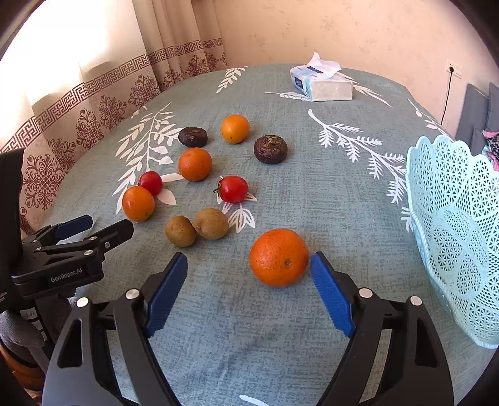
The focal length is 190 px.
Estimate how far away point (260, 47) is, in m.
0.84
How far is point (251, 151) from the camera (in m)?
0.23
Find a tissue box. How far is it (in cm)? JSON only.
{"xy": [321, 88], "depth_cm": 28.2}
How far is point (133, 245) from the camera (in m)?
0.17
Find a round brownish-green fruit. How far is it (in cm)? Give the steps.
Pixel: (179, 230)
Endpoints: (172, 218), (188, 246)
Apparent size = sqrt((188 - 172)^2 + (246 - 218)^2) = 32 px
Real size ≈ 2.7 cm
Distance from the camera = focal length * real size / apparent size = 190 * 2.7 / 32 = 16.0 cm
